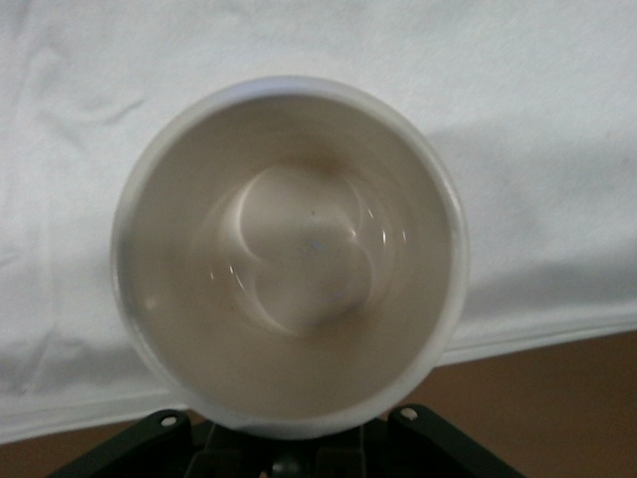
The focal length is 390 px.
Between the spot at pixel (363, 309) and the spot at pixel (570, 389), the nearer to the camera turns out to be the spot at pixel (363, 309).
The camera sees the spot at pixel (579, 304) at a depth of 0.20 metres.
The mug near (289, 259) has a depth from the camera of 0.18 metres.
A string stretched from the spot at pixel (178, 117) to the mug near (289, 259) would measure 0.10 metres.
